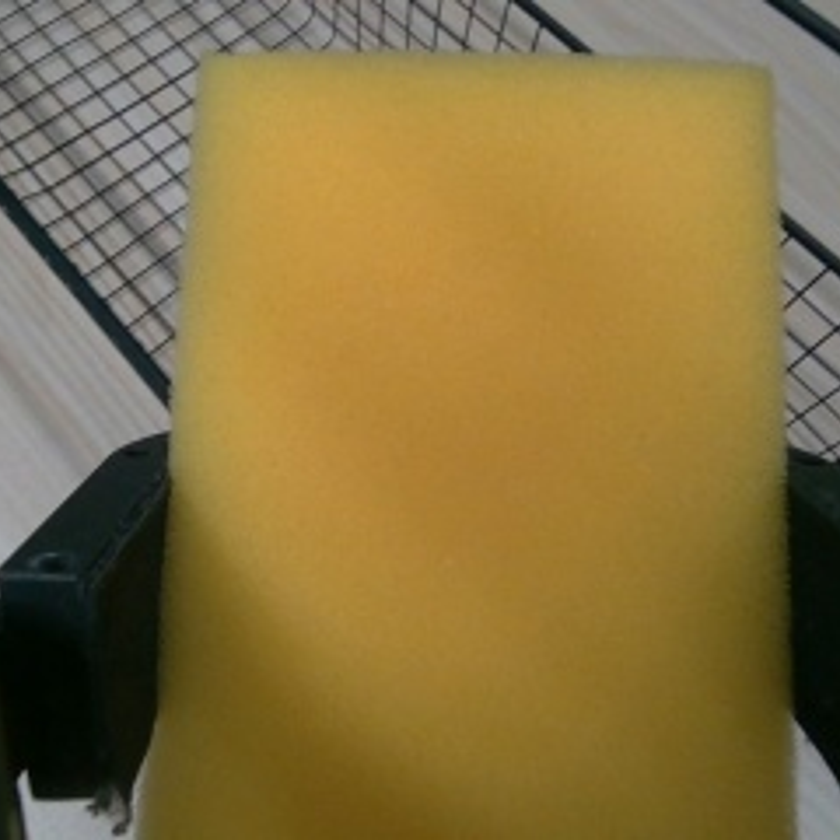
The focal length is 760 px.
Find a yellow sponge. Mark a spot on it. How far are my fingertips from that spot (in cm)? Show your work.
Where the fingertips would meet: at (444, 464), depth ~ 11.2 cm
Yellow sponge: at (474, 596), depth ~ 7.7 cm
Ahead = object depth - fingertip depth = 7.7 - 11.2 = -3.5 cm
Right of the fingertips ~ 0.0 cm
Down from the fingertips ~ 1.1 cm
Straight-line distance = sqrt(ahead**2 + right**2 + down**2) = sqrt((-3.5)**2 + 0.0**2 + 1.1**2) = 3.7 cm
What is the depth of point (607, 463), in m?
0.078
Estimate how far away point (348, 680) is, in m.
0.076
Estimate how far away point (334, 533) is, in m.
0.077
